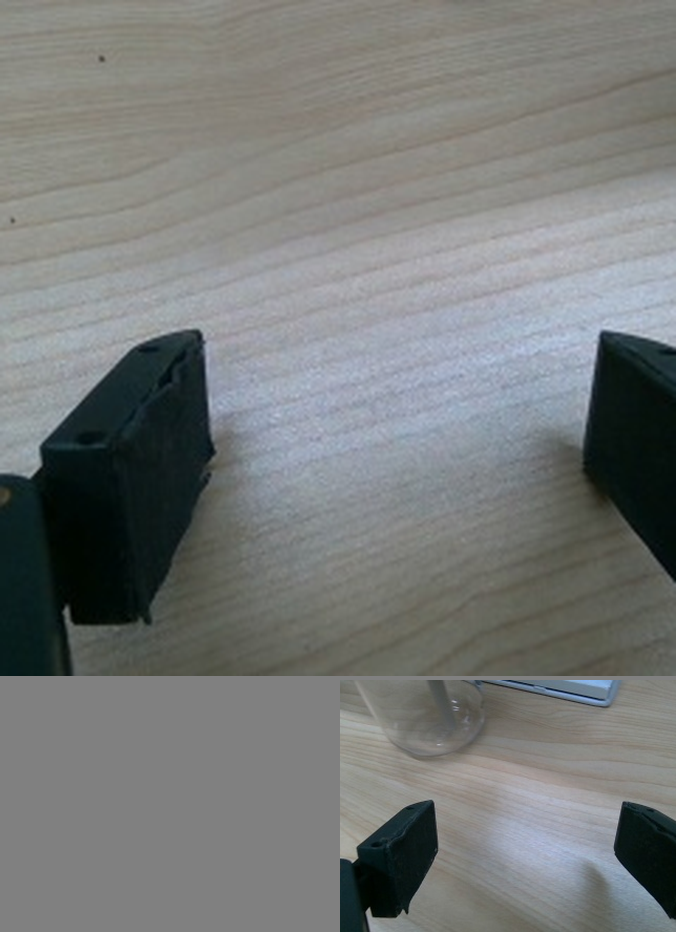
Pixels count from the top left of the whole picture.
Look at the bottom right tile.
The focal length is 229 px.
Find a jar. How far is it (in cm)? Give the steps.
Location: (424, 716)
Edge pixels: (375, 718), (484, 718)
Span in the image = 484 - 375 = 109 px
Physical span ≈ 9.2 cm
Depth = focal length · physical span / span in the image = 229 · 9.2 / 109 = 19.3 cm
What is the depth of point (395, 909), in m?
0.066
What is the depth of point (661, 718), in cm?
17.2
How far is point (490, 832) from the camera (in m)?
0.125
